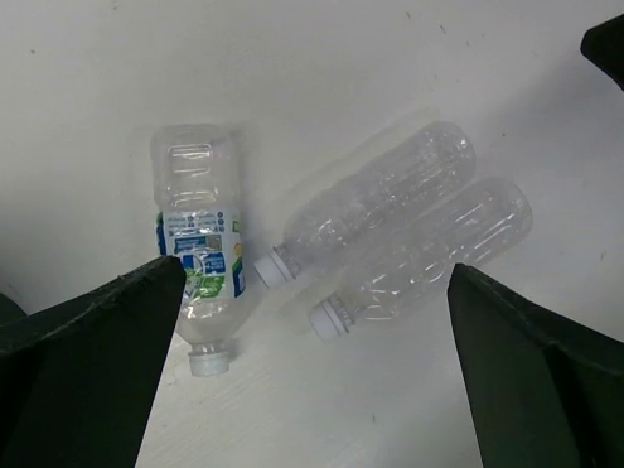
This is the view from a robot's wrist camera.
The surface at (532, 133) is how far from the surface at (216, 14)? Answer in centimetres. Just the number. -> 32.4
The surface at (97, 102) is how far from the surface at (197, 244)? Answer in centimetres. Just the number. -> 17.0
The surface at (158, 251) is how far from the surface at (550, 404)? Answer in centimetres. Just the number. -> 38.9
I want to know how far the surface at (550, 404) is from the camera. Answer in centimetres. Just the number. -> 8.0
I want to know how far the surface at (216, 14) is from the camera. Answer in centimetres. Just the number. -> 45.1
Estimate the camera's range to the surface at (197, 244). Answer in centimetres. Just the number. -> 37.2
